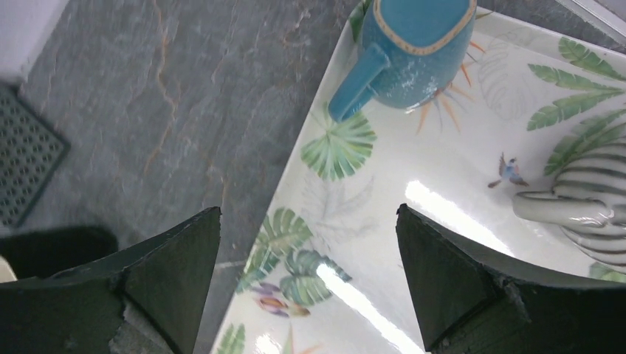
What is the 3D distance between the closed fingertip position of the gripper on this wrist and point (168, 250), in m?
0.07

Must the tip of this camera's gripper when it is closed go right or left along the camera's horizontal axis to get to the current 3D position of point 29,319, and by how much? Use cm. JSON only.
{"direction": "left", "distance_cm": 4.4}

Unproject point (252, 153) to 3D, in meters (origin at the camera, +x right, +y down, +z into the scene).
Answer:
(-0.058, -0.024, 0.314)

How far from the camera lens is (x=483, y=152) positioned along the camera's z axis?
268 mm

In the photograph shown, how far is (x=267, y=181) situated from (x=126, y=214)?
0.17m

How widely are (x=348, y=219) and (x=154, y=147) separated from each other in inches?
8.47

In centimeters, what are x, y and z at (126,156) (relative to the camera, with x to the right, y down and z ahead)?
(-20.0, -2.3, 34.2)

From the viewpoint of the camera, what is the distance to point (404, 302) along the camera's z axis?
0.29 m

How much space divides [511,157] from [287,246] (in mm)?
212

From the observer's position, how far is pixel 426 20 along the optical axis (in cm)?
17.5

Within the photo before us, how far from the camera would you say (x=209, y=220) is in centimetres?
13.1

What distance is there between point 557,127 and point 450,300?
0.795 feet

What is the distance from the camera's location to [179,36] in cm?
32.1

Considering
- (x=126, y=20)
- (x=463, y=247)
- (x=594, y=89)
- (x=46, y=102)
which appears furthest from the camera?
(x=46, y=102)

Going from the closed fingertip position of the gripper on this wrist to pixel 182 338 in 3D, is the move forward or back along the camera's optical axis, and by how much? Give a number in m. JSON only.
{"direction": "back", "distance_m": 0.044}

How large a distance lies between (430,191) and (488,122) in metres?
0.07

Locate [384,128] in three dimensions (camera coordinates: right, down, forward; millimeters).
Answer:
(65, -44, 283)

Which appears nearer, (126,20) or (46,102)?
(126,20)

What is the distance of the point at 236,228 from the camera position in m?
0.32

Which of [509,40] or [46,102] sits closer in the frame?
[509,40]

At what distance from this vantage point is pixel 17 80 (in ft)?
1.20

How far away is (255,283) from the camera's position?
12.53 inches

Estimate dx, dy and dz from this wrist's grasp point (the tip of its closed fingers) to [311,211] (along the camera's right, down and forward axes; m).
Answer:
(0.001, 0.015, 0.151)

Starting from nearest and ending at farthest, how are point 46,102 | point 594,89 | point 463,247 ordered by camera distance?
point 463,247
point 594,89
point 46,102

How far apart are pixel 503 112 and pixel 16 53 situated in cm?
50.9

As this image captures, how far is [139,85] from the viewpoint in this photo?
0.33 metres
